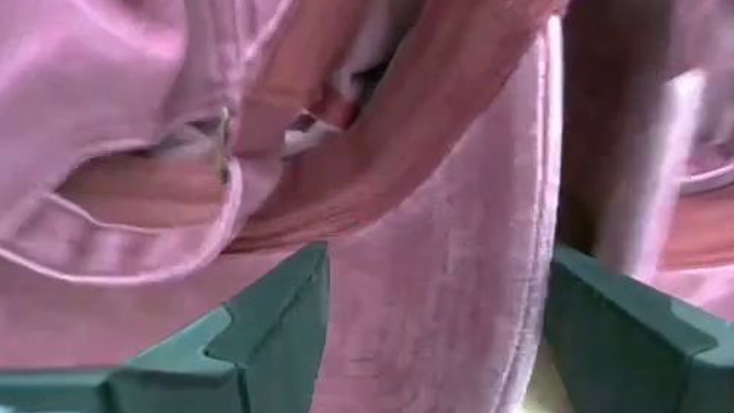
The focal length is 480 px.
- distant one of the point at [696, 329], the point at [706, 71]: The point at [706, 71].
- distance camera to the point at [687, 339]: 6.1 cm.
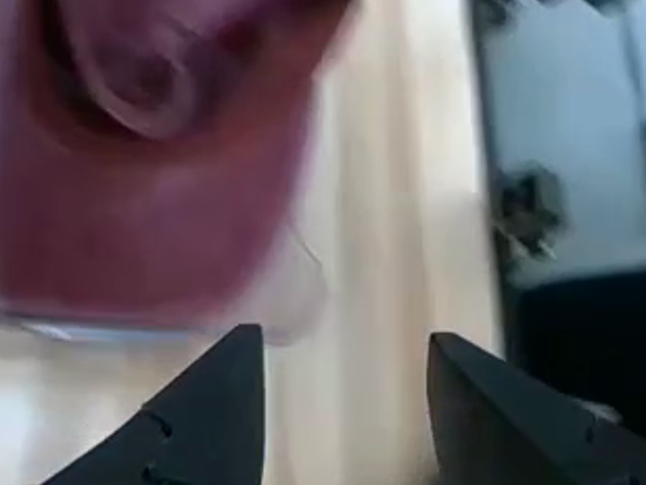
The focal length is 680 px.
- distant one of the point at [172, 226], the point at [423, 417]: The point at [423, 417].
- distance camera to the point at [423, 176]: 50.9 cm.
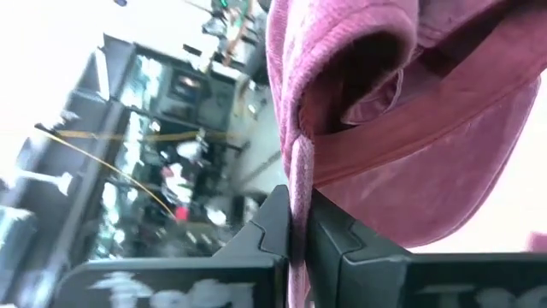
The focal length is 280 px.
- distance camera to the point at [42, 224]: 371.0 cm.
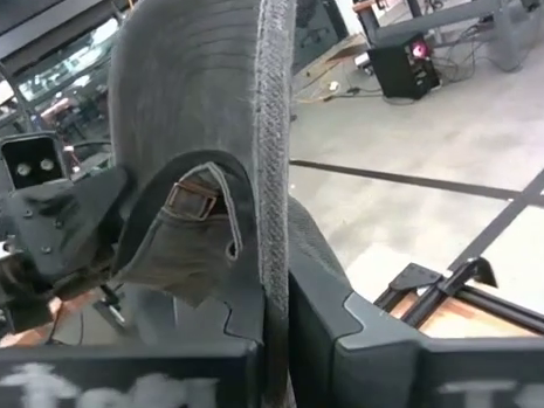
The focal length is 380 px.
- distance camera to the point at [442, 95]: 309.5 cm.
